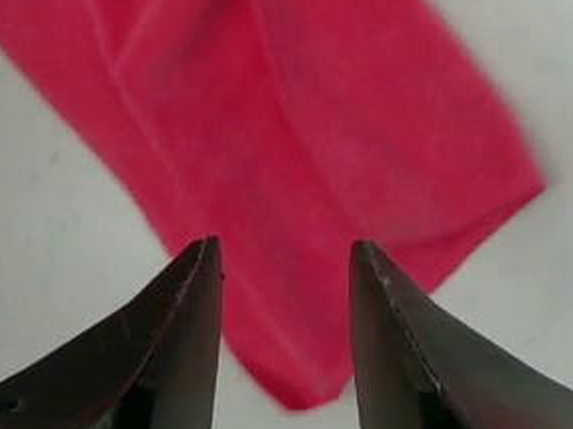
Q: Depth reading at the point at (231, 351)? Answer in a sentence.
A: The range from the camera to the point at (231, 351) is 37 centimeters.
Q: i need the depth for the point at (61, 399)
Answer in a sentence.
A: The estimated depth of the point at (61, 399) from the camera is 8 centimeters.
Q: distance camera the point at (139, 161)
Answer in a sentence.
A: The distance from the camera to the point at (139, 161) comes out to 36 centimeters.
